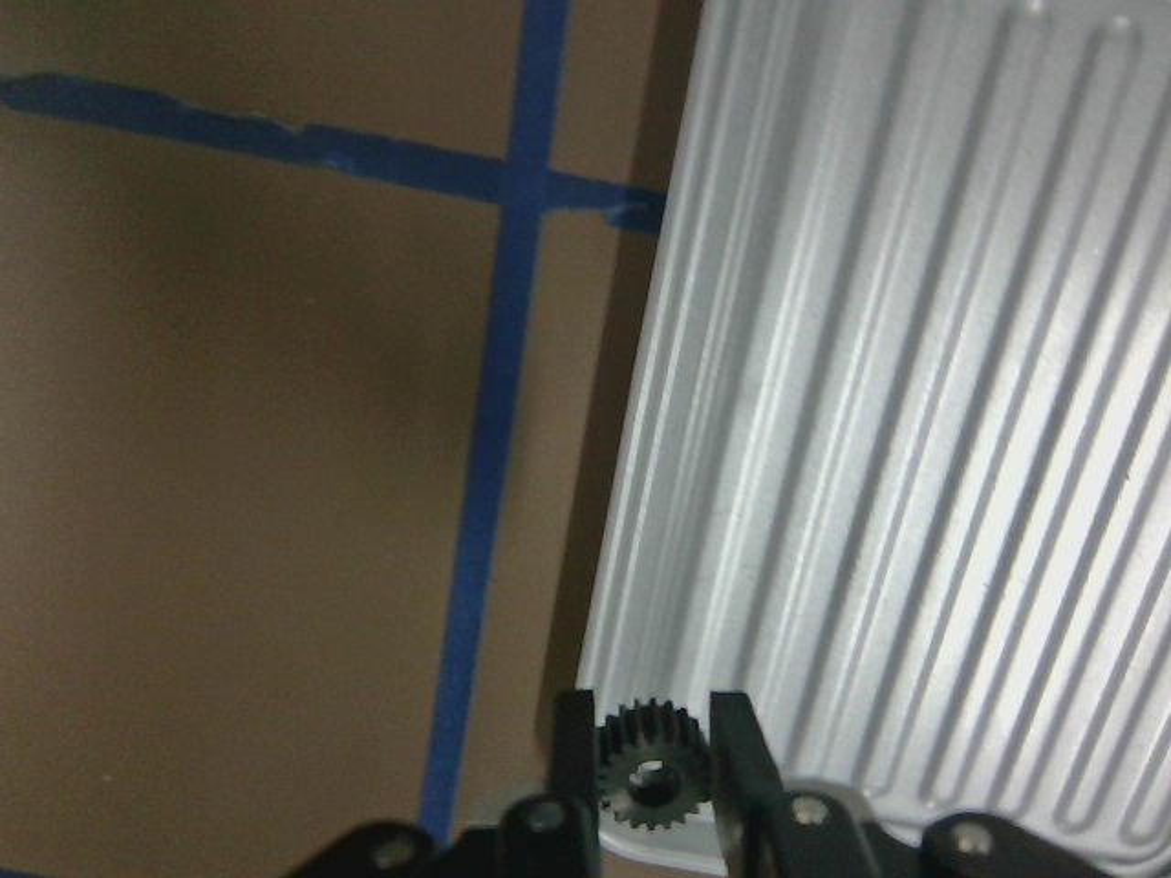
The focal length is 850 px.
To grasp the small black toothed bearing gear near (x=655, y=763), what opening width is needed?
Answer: 1.6 cm
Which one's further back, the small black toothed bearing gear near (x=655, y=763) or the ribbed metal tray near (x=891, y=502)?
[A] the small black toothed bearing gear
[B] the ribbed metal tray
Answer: [B] the ribbed metal tray
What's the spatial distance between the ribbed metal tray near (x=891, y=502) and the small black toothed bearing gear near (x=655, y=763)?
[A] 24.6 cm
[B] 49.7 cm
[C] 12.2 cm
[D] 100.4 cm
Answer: [C] 12.2 cm
